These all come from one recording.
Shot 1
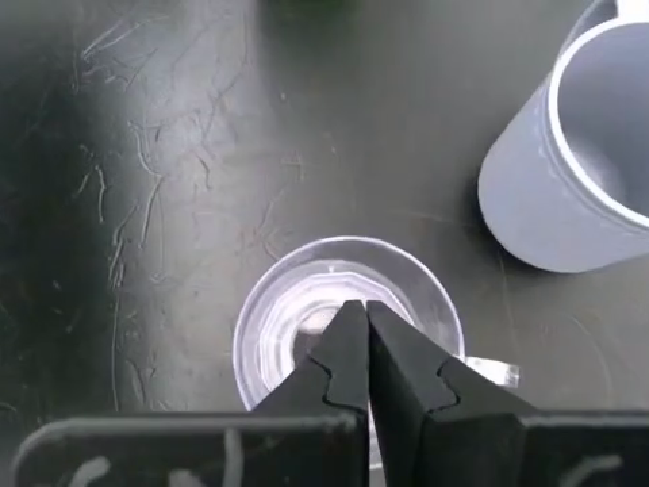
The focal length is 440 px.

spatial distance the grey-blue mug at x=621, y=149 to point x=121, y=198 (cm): 25.8
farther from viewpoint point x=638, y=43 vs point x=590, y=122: point x=590, y=122
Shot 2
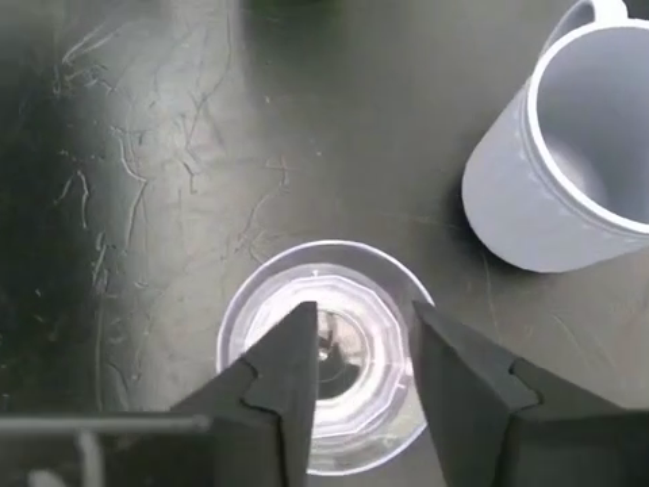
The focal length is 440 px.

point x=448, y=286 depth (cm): 22.9
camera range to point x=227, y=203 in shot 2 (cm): 23.3
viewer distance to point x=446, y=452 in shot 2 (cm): 8.2
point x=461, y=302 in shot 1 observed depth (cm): 22.5
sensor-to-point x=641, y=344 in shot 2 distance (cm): 22.6
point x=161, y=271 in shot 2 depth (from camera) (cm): 22.2
